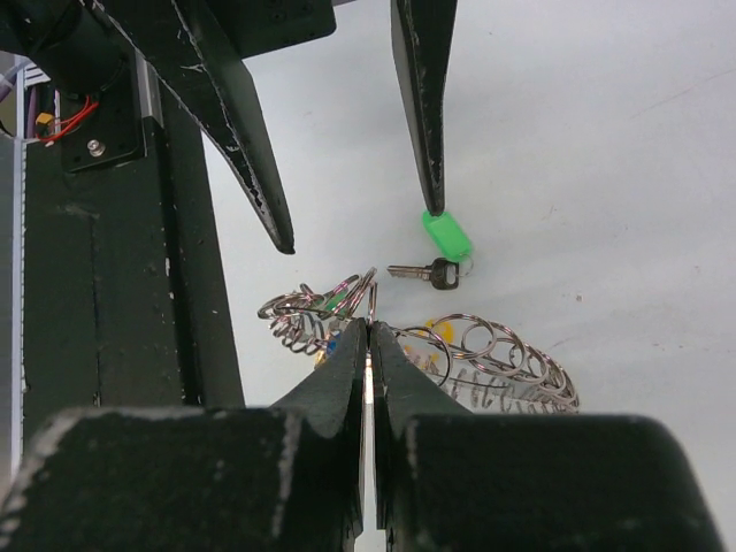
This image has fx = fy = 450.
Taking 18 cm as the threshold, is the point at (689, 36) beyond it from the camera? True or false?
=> true
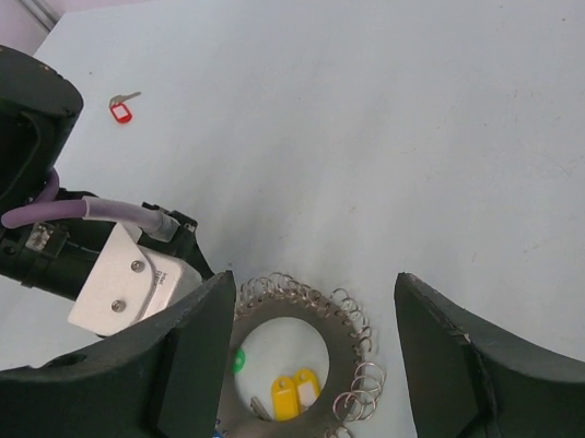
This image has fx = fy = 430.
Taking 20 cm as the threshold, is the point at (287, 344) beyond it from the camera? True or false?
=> true
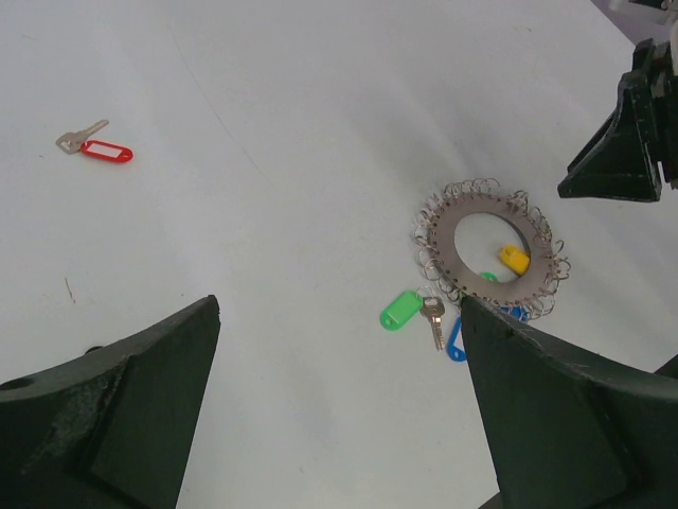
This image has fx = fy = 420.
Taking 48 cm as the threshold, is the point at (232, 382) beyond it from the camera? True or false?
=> false
